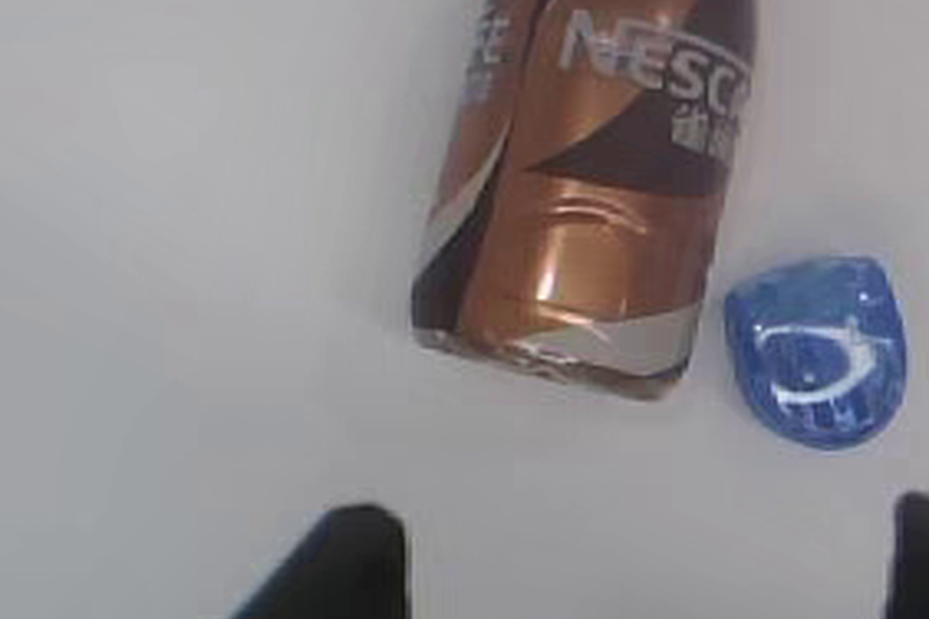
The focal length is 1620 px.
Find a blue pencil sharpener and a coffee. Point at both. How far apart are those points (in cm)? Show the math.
Blue pencil sharpener: pixel (818, 357), depth ≈ 34.7 cm
Coffee: pixel (604, 87), depth ≈ 30.7 cm
Offset across the image ≈ 7.2 cm
Depth offset = 34.7 - 30.7 = 4.0 cm
Distance = √(offset across the image² + depth offset²) = √(7.2² + 4.0²) = 8.2 cm
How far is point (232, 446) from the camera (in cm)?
34.8
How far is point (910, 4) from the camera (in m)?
0.375
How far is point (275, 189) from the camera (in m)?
0.353
